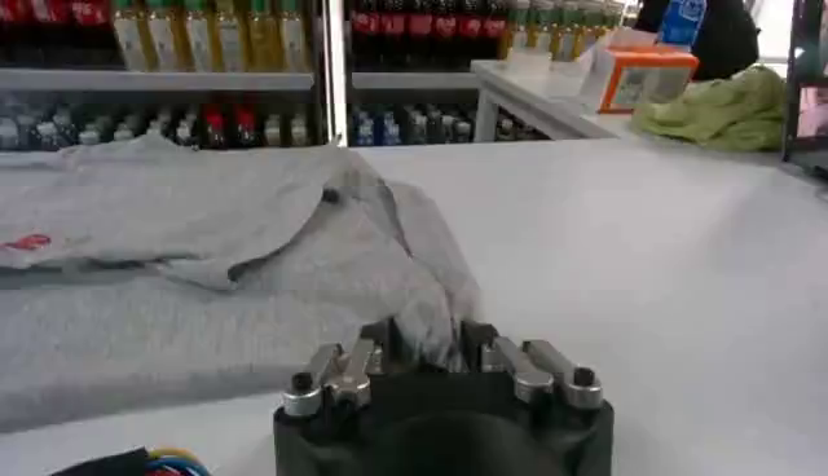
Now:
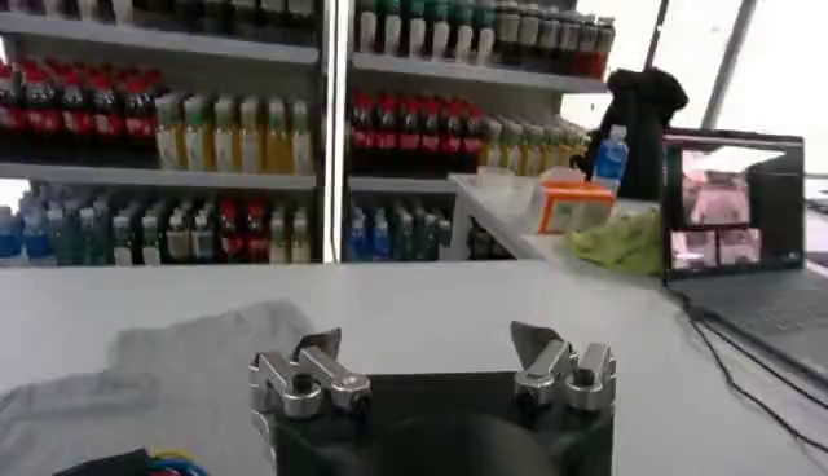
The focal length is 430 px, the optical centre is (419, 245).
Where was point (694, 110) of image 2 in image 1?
out of view
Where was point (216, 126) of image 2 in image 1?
[186, 10]
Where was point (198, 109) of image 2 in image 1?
out of view
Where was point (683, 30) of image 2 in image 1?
out of view
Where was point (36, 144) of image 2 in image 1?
out of view
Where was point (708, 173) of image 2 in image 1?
out of view
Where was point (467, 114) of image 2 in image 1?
out of view
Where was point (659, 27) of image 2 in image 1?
out of view
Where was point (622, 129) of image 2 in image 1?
out of view
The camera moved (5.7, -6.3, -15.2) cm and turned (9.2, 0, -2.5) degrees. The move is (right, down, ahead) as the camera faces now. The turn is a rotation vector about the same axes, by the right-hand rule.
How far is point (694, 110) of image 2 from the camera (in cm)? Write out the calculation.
In image 1: out of view, so can't triangulate
Depth ≈ 223.0 cm
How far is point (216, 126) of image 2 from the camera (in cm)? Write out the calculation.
In image 1: (186, 10)
Lens distortion: small
Without the rotation = (186, 10) rotated by (-9.2, 0, 2.5) degrees = (211, 84)
Disparity in y = 84 − 126 = -42 px
Pixels from centre = 84 − 245 = -161 px
Depth = (focal length × move down − pixels from centre × move ahead) ÷ disparity = (430 × (-6.3) − (-161) × (-15.2)) ÷ (-42) = (-2709 − 2447.2) ÷ (-42) = -5156.2 ÷ (-42) = 122.8 cm
